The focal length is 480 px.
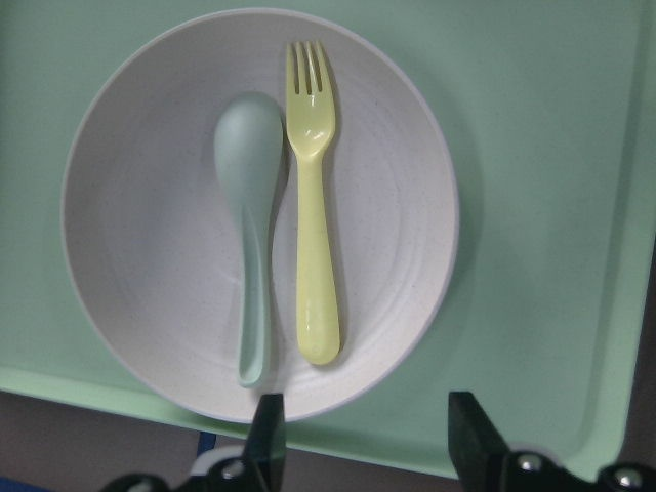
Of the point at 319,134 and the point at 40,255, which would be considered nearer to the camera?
the point at 319,134

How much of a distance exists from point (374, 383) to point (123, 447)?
6.19 inches

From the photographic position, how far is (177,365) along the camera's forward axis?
0.248 meters

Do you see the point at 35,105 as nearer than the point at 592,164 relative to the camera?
No

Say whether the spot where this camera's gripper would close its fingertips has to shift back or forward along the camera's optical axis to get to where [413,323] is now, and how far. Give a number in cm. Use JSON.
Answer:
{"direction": "forward", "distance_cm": 6.3}

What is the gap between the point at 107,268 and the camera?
0.834 feet

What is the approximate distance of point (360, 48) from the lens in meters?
0.216

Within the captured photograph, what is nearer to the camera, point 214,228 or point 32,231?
point 214,228

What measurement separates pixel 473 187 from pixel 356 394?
0.383ft

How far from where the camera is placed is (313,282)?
238mm

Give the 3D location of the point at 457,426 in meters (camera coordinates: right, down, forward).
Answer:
(0.040, 0.056, 0.148)

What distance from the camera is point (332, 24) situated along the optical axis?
0.708 feet

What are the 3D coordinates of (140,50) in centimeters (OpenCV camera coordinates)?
(-9.1, -9.5, 23.0)

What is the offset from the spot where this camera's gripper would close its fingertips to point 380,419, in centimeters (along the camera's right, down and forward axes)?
(1.5, 3.3, 8.9)

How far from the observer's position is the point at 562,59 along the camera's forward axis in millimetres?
231

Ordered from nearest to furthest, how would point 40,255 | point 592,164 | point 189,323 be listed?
point 592,164 < point 189,323 < point 40,255

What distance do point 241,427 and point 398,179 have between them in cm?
15.3

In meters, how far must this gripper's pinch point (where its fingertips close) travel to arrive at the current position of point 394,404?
0.094

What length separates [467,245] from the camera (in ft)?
0.791

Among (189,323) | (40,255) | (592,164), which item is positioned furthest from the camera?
(40,255)

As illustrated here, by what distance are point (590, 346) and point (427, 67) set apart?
0.161 meters

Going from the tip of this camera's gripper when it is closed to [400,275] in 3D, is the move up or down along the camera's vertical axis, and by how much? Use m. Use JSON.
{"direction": "up", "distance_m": 0.044}

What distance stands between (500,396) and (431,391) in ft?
0.114

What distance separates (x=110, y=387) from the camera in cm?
27.1

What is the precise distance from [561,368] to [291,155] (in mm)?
173

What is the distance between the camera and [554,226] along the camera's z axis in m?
0.234

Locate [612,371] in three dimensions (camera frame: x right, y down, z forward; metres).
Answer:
(0.136, 0.060, 0.228)
